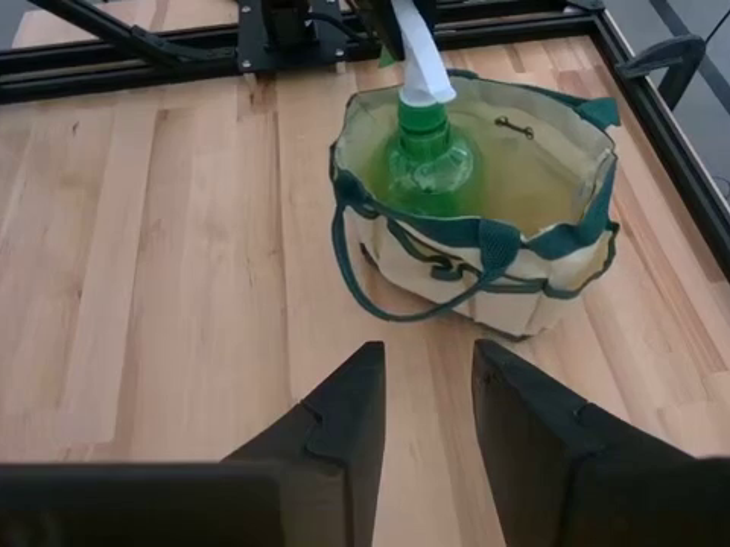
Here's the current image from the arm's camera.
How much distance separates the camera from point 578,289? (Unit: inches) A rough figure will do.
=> 13 inches.
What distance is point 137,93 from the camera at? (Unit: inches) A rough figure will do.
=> Around 23 inches.
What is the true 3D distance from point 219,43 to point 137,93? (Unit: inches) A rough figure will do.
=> Just about 5 inches.
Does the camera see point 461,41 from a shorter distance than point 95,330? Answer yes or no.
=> No.
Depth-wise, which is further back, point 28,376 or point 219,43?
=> Looks like point 219,43.
